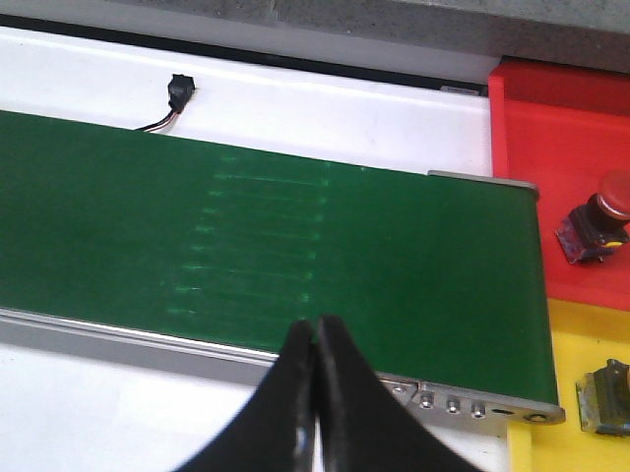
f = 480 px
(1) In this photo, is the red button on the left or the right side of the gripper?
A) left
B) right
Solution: B) right
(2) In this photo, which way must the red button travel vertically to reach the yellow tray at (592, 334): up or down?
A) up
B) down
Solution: B) down
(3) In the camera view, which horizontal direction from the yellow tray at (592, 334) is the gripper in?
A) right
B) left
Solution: B) left
